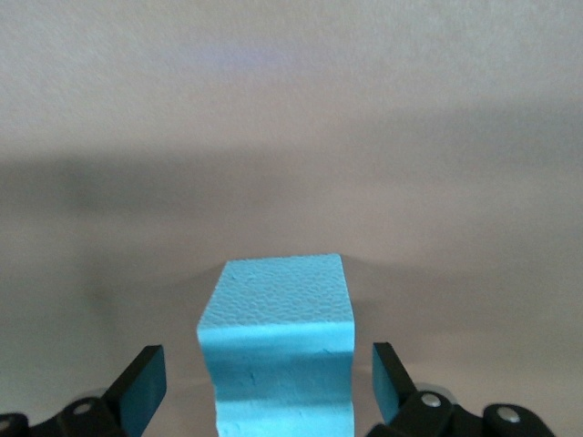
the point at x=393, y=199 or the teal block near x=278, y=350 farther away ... The point at x=393, y=199
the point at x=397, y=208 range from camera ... 6.8 in
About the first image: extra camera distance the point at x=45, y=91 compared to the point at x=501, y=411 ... 2.4 in
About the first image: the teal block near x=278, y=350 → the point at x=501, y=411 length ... 2.7 in
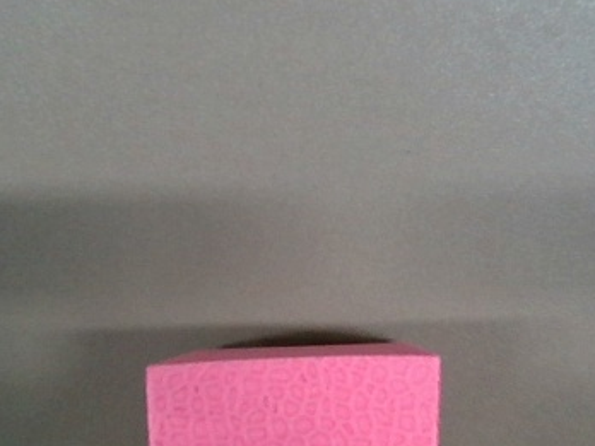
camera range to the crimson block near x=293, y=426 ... 5.2 in
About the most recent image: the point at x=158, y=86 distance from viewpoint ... 7.4 in
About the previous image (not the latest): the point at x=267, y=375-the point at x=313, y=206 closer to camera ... The point at x=267, y=375
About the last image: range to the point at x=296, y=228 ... 7.6 in
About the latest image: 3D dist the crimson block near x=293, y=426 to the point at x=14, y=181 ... 4.5 in
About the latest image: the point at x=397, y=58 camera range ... 7.2 in
